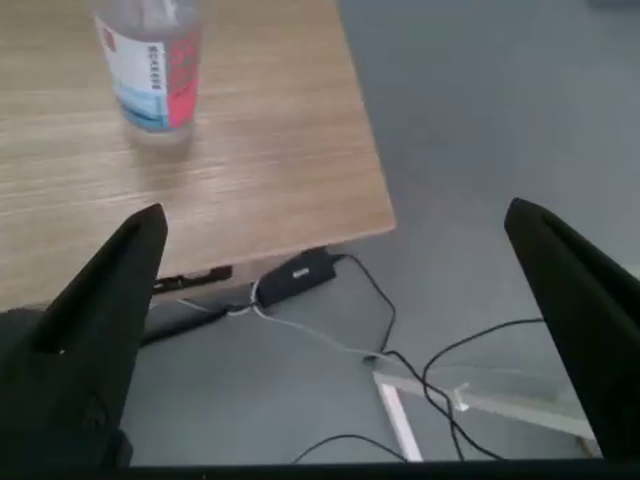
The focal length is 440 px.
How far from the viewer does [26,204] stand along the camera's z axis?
1.074 feet

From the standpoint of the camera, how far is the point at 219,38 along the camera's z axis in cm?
40.6

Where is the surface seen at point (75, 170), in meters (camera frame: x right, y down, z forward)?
(-0.199, -0.057, 0.342)

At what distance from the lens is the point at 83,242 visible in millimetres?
337

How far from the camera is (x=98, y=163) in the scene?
0.35m

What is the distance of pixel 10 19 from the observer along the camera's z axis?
34.2 centimetres

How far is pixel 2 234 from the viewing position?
1.048 ft

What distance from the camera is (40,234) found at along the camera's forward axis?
1.077ft

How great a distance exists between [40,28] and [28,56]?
2.8 cm

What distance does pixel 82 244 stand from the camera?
0.34 m

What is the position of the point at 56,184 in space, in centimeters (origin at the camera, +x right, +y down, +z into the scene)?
(-21.1, -4.4, 33.6)

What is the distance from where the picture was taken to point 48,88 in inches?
13.52

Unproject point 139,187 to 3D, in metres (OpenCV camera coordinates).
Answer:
(-0.151, -0.044, 0.357)
